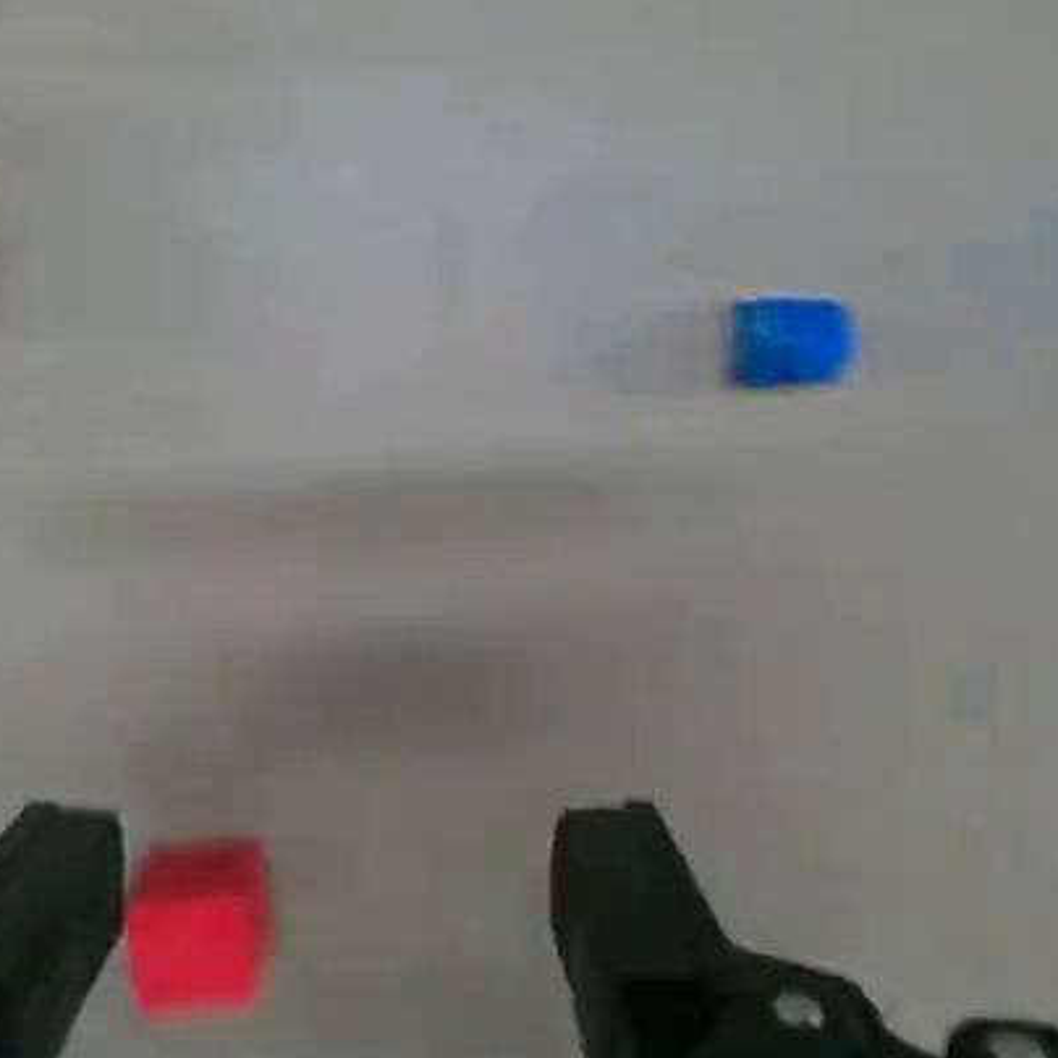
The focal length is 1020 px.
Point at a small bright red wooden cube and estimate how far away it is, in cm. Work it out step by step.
Location: (200, 907)
Opposite edges: (191, 844), (204, 1009)
Size in pixels = √((204 - 191)² + (1009 - 844)²) = 166 px
Physical size ≈ 6.5 cm
Distance = focal length · physical size / size in pixels = 1020 · 6.5 / 166 = 39.9 cm
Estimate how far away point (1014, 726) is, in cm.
44.3
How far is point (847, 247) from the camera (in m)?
0.41
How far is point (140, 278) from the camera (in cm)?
41.0
